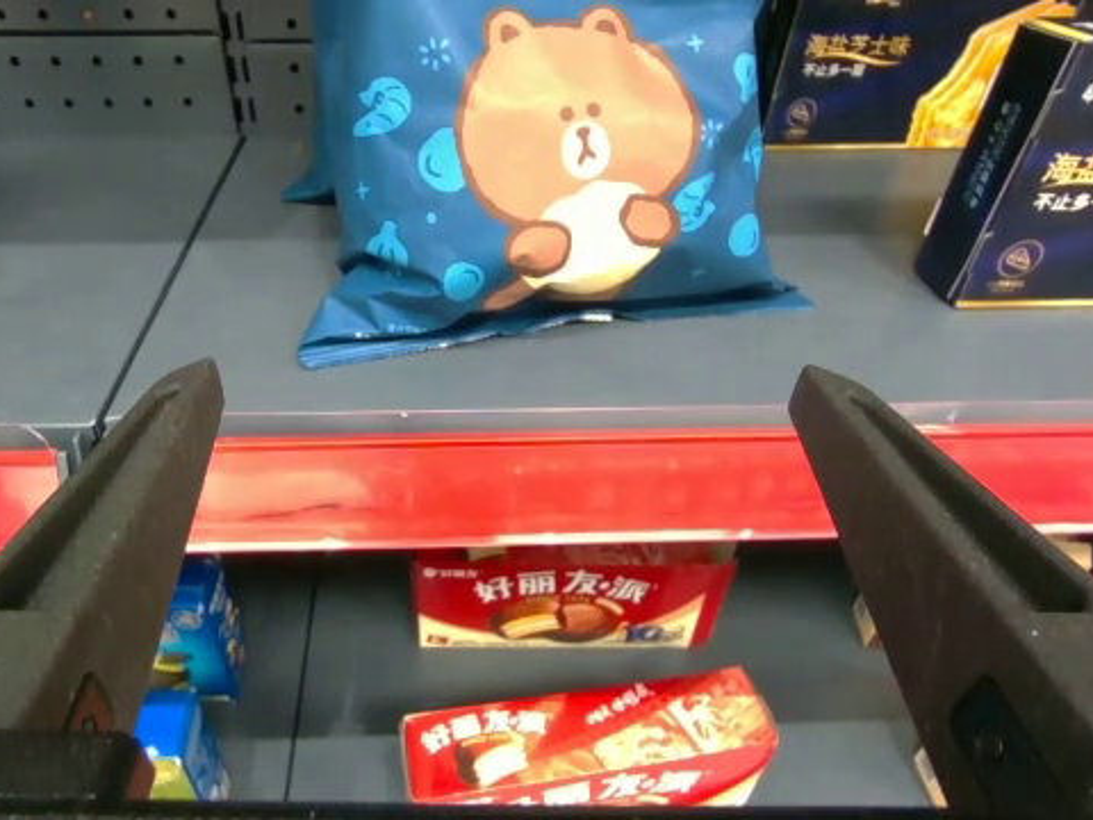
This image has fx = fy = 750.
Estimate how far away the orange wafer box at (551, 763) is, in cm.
48.8
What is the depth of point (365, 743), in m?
0.58
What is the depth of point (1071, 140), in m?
0.28
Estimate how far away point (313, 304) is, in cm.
31.0
